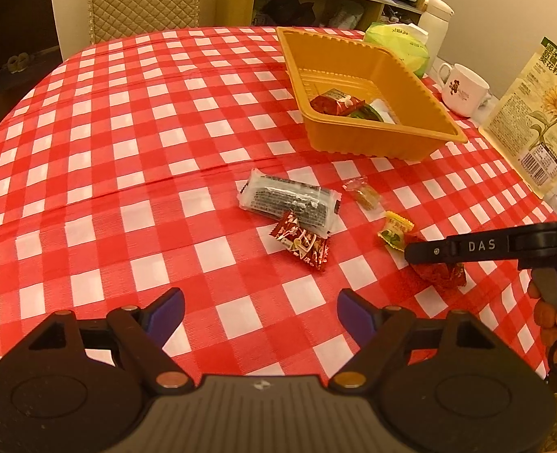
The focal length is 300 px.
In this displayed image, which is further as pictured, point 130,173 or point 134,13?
point 134,13

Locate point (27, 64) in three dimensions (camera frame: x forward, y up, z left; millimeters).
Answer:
(1697, 1436, 2218)

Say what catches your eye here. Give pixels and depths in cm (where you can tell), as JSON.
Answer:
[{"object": "white flask", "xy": [434, 14], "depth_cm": 47.4}, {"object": "red packet", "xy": [440, 274], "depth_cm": 24.9}, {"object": "sunflower seed bag", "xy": [542, 116]}]

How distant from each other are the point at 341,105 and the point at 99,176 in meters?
0.297

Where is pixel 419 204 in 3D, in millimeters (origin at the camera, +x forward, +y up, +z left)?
(324, 24, -164)

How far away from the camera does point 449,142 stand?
417 mm

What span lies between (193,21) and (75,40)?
0.559 metres

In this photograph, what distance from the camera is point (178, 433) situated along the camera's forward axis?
43 mm

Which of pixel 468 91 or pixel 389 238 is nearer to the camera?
pixel 389 238

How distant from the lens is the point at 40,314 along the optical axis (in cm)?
18.1

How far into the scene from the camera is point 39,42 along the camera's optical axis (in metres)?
1.711

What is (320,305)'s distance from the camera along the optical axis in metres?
0.237

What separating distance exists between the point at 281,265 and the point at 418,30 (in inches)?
20.99

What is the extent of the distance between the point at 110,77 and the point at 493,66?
136.4 centimetres

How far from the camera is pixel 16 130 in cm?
28.7

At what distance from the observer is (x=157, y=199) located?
261 millimetres

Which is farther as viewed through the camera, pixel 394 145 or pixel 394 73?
pixel 394 73

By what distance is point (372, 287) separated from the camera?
25.5 cm
